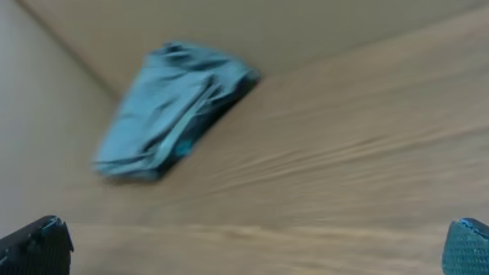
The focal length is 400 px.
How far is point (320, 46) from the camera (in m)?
0.710
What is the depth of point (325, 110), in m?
0.559
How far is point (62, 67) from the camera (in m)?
1.070
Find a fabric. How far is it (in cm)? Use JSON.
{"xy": [192, 81], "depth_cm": 79.1}
